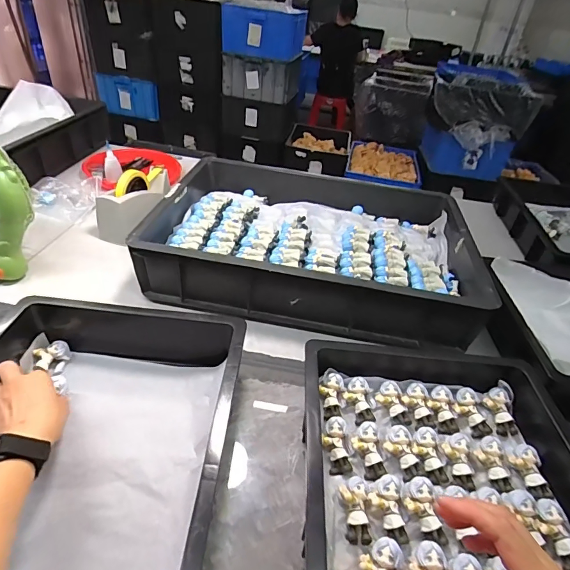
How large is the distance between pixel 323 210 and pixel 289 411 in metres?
0.47

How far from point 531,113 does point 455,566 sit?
1.51m

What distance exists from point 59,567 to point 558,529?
18.61 inches

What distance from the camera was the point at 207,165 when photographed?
878mm

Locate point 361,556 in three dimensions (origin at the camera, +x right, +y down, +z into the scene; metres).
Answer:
(0.071, 0.253, 0.359)

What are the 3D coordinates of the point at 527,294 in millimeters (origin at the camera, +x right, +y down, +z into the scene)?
(384, 15, 611)

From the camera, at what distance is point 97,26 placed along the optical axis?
1.89 m

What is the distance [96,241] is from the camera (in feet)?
2.55

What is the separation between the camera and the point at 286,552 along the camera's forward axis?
39.2 centimetres

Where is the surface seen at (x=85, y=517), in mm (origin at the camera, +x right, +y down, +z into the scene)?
(-204, 238, 395)

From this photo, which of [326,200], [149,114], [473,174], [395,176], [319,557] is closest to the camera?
[319,557]

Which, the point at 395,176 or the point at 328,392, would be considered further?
the point at 395,176

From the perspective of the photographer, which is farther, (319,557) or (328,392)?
(328,392)

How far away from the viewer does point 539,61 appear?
1979 millimetres

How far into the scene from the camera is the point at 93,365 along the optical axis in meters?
0.54

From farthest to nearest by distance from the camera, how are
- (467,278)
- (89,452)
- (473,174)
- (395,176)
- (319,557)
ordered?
(395,176), (473,174), (467,278), (89,452), (319,557)

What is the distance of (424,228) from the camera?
0.79m

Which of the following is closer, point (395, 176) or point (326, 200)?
point (326, 200)

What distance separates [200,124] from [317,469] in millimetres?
2015

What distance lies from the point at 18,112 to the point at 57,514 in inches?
44.25

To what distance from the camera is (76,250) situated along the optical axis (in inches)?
29.63

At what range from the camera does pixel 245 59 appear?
1.81 meters

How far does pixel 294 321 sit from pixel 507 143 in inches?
47.48
